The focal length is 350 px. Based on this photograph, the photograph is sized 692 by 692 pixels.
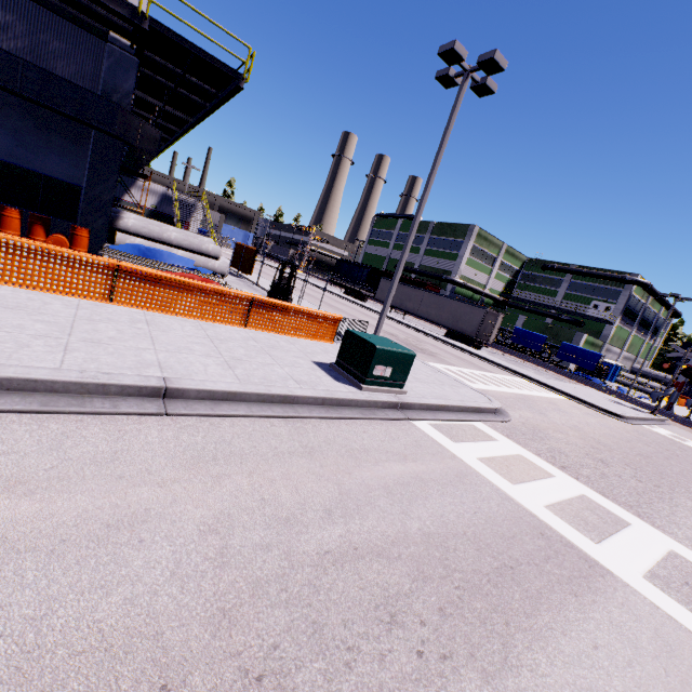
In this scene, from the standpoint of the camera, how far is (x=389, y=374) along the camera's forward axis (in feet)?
27.4

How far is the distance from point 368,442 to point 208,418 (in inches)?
106

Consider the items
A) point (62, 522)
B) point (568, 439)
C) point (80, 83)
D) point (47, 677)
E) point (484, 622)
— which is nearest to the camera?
point (47, 677)

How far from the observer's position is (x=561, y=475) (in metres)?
7.66

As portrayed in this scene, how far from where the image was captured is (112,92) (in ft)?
41.7

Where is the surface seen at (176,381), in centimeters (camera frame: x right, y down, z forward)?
(-262, 54, 535)

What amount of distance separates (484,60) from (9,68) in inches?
568

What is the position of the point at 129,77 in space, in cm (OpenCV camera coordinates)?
(-802, -994, 1280)

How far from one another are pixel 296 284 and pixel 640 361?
205 ft

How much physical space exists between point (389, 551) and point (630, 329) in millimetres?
65599

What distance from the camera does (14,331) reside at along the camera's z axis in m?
5.25

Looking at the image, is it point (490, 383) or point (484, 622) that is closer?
point (484, 622)

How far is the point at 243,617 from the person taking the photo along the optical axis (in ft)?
8.52

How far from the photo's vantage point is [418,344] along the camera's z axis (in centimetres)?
2188

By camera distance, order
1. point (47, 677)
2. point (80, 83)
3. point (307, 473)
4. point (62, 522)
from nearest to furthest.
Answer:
point (47, 677) < point (62, 522) < point (307, 473) < point (80, 83)

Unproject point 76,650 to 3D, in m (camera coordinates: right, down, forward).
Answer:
(-1.64, 1.85, 2.10)

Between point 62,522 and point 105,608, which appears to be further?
point 62,522

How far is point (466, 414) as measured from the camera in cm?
961

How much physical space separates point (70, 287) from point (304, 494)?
7282 mm

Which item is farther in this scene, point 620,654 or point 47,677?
point 620,654

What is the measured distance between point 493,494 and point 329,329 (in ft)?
24.3

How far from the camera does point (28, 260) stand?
7156mm

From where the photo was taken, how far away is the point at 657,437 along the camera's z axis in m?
17.0
